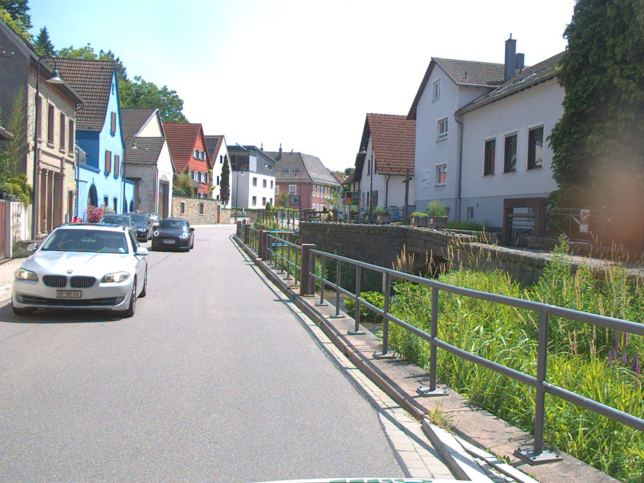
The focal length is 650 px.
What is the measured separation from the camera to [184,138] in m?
79.2

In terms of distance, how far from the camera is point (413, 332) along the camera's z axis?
763 centimetres

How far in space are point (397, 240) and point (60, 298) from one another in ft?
41.6

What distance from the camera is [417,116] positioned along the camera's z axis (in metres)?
45.0

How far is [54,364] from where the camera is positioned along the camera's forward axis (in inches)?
286

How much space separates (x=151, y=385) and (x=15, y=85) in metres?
22.4

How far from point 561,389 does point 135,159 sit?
59.5 metres

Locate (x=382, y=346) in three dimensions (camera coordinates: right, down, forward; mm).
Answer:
(780, 1296, 8391)

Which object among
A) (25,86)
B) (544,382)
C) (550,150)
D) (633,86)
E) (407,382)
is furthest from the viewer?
(550,150)

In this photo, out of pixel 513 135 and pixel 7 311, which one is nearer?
pixel 7 311

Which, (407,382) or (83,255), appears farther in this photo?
(83,255)

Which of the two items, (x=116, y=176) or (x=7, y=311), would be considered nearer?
(x=7, y=311)

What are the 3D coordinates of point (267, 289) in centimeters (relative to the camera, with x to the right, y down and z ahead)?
(-138, 117, 1666)

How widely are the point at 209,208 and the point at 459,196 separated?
4497cm

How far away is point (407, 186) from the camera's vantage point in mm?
45248

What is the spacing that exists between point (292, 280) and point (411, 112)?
30.4 m

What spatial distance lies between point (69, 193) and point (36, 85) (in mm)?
8632

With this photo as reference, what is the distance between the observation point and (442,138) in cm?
4043

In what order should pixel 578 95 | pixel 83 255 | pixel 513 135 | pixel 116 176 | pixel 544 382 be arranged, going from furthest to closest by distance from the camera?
pixel 116 176 → pixel 513 135 → pixel 578 95 → pixel 83 255 → pixel 544 382

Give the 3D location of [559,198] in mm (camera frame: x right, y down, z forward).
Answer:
(8641, -1483, 23343)

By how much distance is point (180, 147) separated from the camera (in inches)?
3089

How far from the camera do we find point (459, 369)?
6.43 metres

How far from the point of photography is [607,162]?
70.5ft
